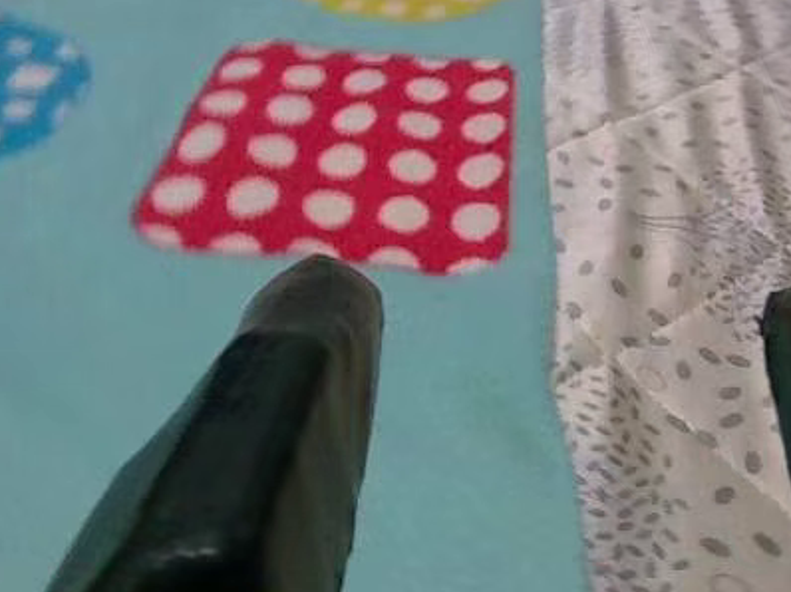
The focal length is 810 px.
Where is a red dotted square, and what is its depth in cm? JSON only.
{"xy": [360, 157], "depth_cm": 32.8}
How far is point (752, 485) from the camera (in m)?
0.246
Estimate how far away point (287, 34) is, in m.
0.390
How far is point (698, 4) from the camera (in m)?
0.471
